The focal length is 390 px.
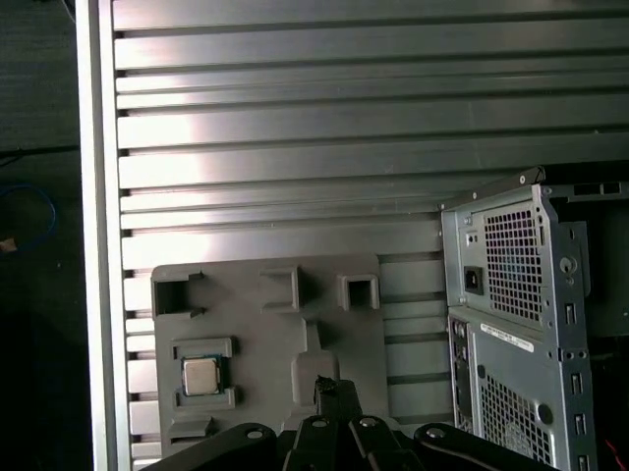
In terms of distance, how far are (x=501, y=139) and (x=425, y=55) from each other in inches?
4.54

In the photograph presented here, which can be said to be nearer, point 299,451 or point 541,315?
point 299,451

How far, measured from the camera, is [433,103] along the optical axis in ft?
1.279

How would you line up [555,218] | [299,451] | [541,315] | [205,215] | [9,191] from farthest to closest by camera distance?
[9,191] > [205,215] > [541,315] > [555,218] > [299,451]

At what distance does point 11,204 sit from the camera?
4.037 ft

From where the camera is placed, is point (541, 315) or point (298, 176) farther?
point (298, 176)

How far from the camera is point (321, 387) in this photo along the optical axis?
153 mm

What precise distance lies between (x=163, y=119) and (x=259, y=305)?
0.208 m

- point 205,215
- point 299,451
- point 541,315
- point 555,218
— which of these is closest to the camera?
point 299,451

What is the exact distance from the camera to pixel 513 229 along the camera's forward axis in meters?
0.275

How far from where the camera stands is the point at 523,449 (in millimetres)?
253

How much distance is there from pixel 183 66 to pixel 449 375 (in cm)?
40.6

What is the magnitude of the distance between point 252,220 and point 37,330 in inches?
47.35

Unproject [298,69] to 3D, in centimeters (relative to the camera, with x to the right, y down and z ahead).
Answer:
(-1.7, -17.2, 38.8)

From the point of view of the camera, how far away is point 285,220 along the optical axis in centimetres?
38.3

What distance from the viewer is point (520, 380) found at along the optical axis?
25.1 centimetres

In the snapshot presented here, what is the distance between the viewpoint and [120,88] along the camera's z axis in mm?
384

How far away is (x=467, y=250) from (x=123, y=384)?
0.351 meters

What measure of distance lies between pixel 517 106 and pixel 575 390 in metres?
0.291

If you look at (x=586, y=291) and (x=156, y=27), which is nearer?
(x=586, y=291)

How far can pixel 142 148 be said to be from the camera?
1.258ft

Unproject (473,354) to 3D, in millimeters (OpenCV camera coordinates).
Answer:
(131, 95, 319)

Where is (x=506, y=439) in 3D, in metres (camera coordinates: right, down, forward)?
(0.137, 0.142, 0.274)
